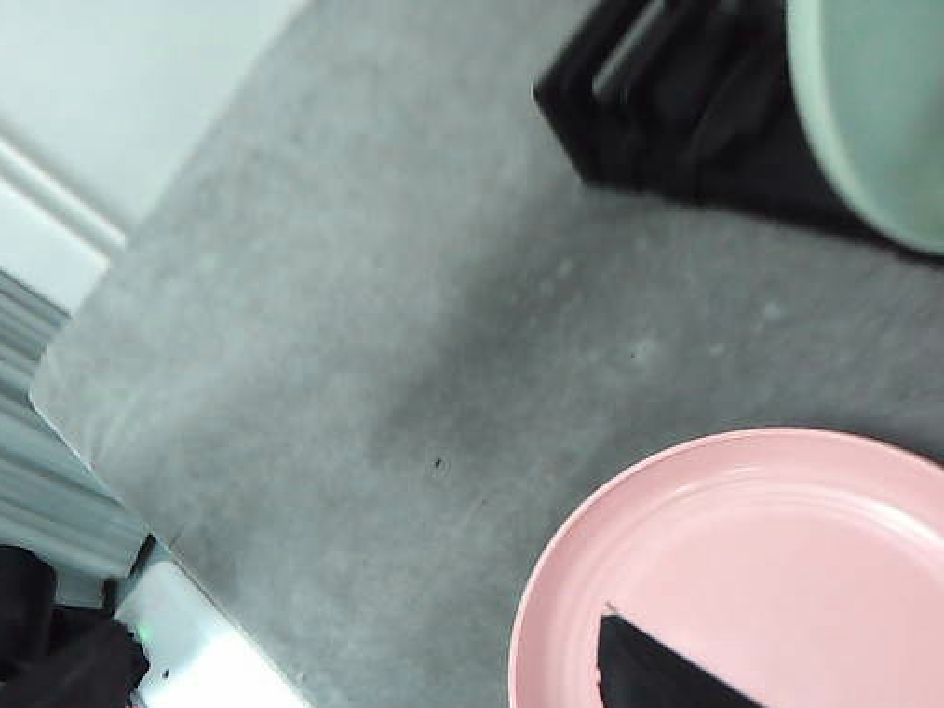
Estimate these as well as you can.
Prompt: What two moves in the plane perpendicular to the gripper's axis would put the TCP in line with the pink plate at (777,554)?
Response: right by 6.8 inches and down by 3.9 inches

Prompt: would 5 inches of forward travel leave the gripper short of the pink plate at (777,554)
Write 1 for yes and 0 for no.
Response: 1

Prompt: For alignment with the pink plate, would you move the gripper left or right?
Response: right

